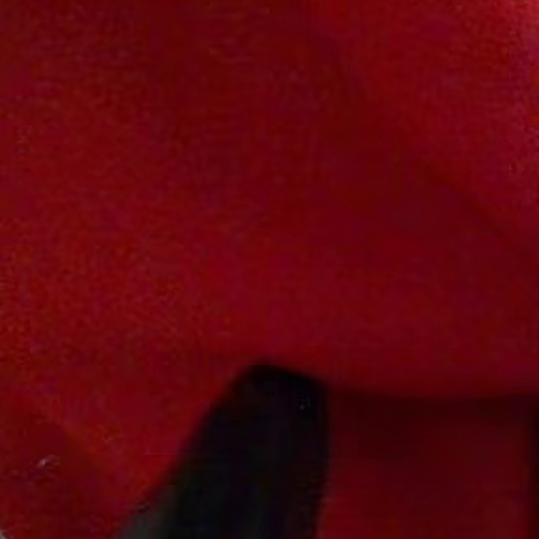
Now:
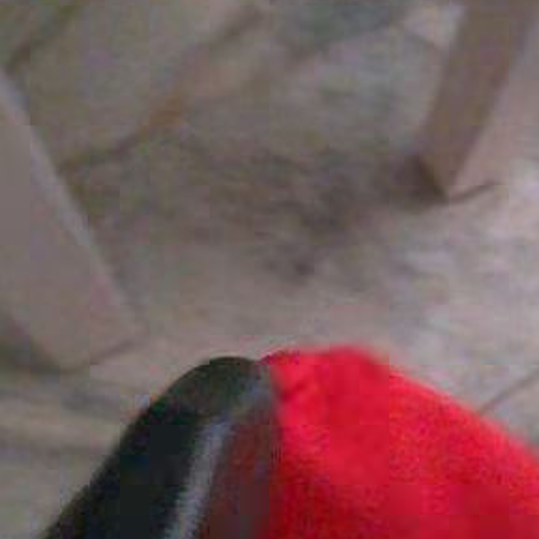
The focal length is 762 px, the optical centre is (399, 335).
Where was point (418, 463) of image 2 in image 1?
moved
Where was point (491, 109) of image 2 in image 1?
out of view
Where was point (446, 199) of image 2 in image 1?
out of view
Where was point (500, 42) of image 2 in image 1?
out of view
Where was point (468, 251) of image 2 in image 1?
out of view
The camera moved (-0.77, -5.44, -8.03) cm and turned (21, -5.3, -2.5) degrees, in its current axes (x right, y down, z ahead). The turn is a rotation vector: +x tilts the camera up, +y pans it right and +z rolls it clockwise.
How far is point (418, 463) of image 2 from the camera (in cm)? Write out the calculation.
Match in image 1: it moved, so can't triangulate
Depth by eye ≈ 11.3 cm
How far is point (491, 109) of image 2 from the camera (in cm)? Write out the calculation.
Match in image 1: out of view, so can't triangulate
Depth by eye ≈ 47.1 cm
